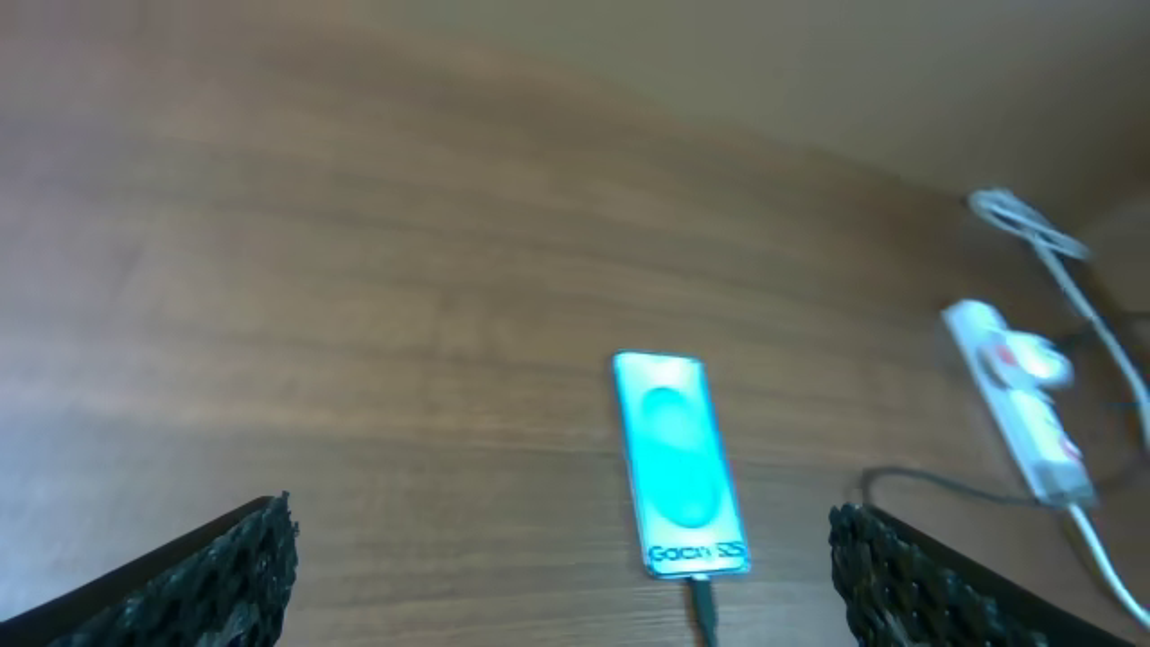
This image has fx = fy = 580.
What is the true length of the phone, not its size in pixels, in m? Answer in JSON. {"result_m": 0.143}
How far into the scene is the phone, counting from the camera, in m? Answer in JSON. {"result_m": 0.347}
